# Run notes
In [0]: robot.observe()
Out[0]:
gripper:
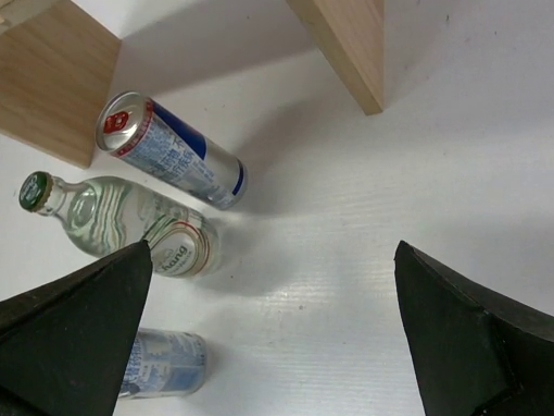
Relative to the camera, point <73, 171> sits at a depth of 0.552m.
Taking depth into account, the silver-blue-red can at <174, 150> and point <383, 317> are 0.198m apart.
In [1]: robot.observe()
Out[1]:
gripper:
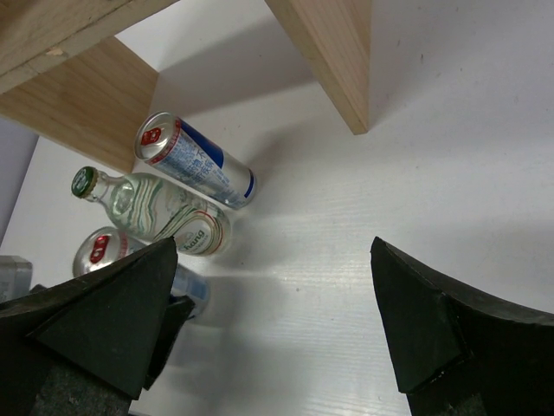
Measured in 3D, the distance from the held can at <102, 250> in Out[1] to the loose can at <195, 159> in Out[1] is 0.111m.
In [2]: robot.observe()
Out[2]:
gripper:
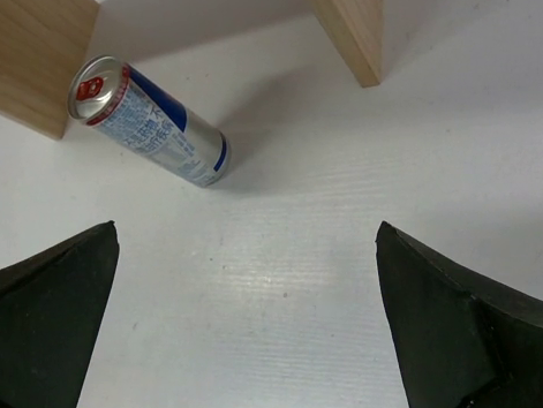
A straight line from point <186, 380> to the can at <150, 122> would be 0.197m long.
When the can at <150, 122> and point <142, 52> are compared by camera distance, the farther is point <142, 52>.
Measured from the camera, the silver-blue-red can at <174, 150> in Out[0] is 0.329m away.
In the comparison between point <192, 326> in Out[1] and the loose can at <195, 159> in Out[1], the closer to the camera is the loose can at <195, 159> in Out[1].
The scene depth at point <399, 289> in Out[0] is 0.143m.
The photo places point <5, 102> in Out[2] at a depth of 0.474m.
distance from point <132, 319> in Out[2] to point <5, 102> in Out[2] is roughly 0.279m
